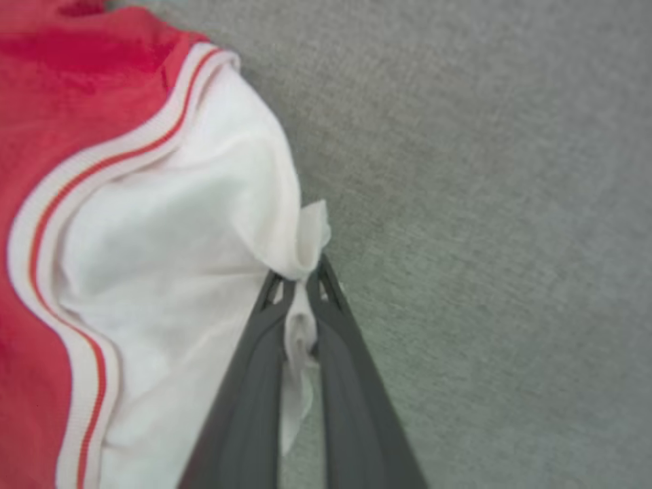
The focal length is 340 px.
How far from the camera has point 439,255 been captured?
11.5 cm

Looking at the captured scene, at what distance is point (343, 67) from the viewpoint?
104 millimetres

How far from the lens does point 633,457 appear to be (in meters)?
0.138

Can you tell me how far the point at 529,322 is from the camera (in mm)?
122

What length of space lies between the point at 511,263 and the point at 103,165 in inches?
5.33

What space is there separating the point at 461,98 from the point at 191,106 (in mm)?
84

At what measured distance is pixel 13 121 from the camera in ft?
0.306

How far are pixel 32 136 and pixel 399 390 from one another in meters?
0.149

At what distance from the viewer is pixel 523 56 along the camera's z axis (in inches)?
4.29

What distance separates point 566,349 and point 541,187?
60 millimetres

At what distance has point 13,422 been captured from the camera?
0.110 metres

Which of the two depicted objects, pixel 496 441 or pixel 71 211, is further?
pixel 496 441

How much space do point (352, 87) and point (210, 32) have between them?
0.048 m

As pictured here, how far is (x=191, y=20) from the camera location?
9.8 centimetres

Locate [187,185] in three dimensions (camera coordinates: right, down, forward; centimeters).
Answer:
(-3.9, -1.7, 8.9)

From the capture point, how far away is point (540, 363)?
0.125 metres

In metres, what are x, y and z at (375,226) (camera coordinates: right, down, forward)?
(0.016, -0.006, 0.111)

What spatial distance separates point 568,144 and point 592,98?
1.7cm

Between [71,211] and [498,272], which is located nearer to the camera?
[71,211]

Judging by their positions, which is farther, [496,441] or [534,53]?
[496,441]

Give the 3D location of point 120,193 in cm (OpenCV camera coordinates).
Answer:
(-6.0, -1.5, 9.1)
